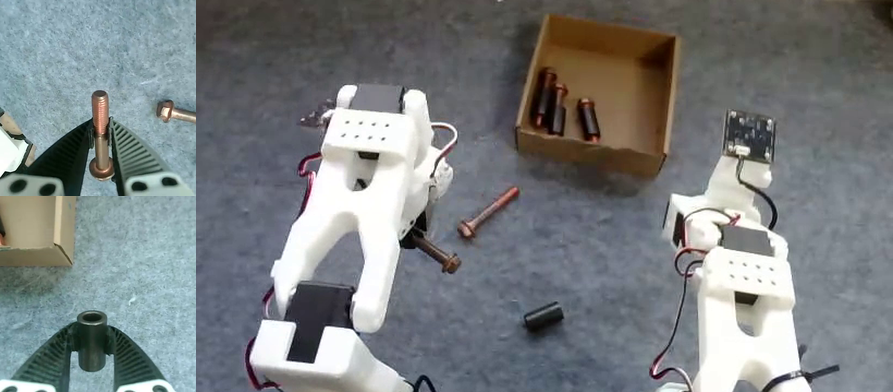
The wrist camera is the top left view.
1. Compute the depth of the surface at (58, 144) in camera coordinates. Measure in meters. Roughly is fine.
I'd say 0.11 m.
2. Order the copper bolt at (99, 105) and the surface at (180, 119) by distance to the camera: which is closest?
Going with the copper bolt at (99, 105).
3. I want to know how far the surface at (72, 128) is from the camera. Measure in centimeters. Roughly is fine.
That's 21 cm.
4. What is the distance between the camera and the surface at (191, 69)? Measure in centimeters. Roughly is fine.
It's 15 cm away.
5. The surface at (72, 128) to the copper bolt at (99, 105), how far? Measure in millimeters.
My estimate is 110 mm.
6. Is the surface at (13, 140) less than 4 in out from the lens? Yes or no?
no
